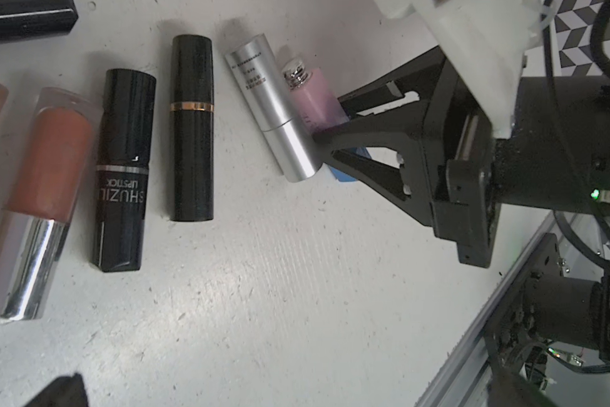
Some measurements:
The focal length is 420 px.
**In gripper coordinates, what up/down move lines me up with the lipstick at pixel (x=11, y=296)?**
down 2.1 centimetres

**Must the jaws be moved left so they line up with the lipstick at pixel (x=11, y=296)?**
yes

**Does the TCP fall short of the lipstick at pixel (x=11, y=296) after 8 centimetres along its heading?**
no

